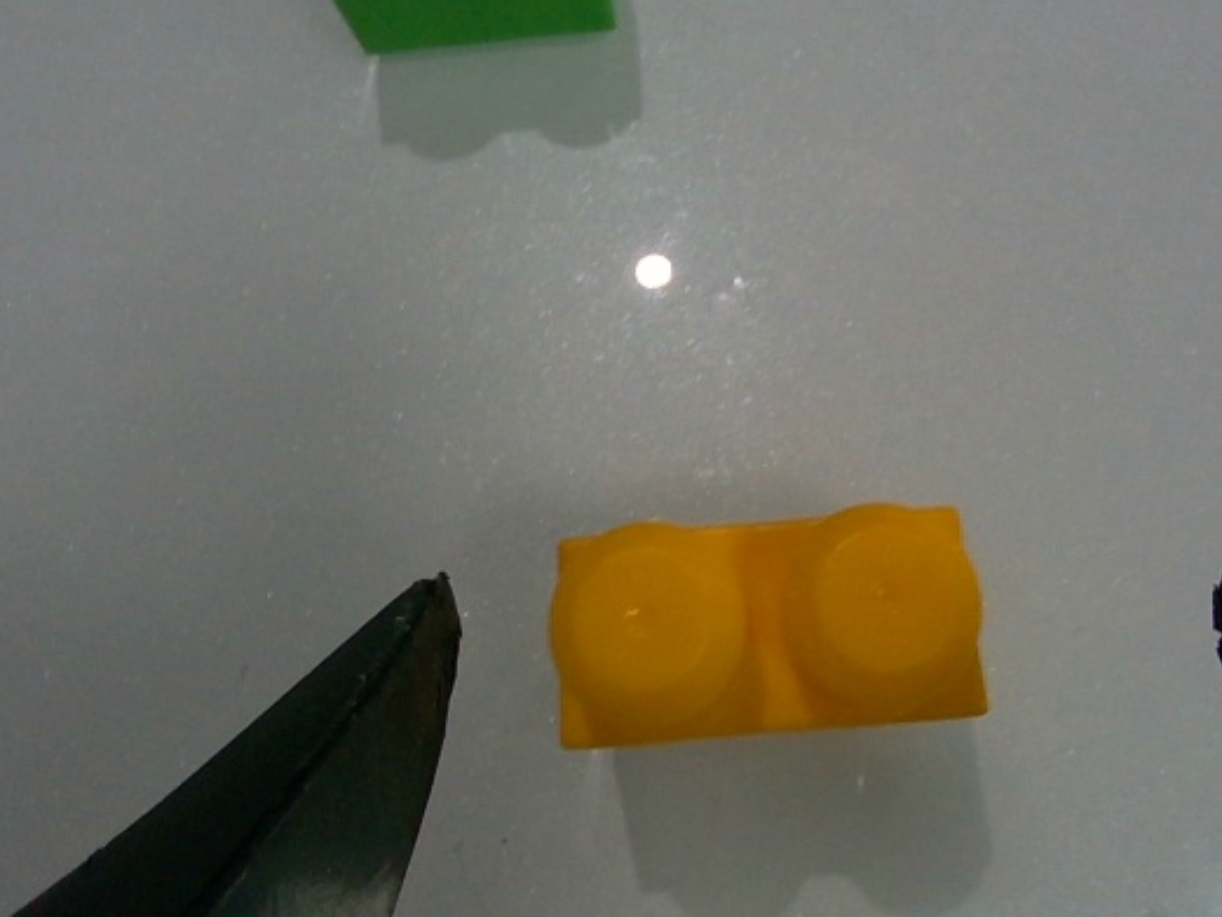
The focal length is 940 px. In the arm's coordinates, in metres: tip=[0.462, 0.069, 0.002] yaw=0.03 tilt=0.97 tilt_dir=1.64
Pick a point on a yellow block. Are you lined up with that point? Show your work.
Yellow block: at (772, 627)
Going straight down, the gripper lands at: (792, 621)
Offset right in the image ≈ -0.002 m
Offset up in the image ≈ 0.001 m
Image right, in the arm's axes = (cos(yaw), sin(yaw)) = (cos(0.03), sin(0.03)) = (1.000, 0.030)
Image up, in the arm's axes = (-sin(yaw), cos(yaw)) = (-0.030, 1.000)
Move = offset right × image right + offset up × image up = -0.002 × (1.000, 0.030) + 0.001 × (-0.030, 1.000) = (-0.002, 0.001) m
Goal = tip + move = (0.462, 0.069) + (-0.002, 0.001) = (0.460, 0.070) m
Length of the move = √((-0.002)² + 0.001²) = 0.002 m
Lined up (within 0.02 m)? 0.002 < 0.02, so yes
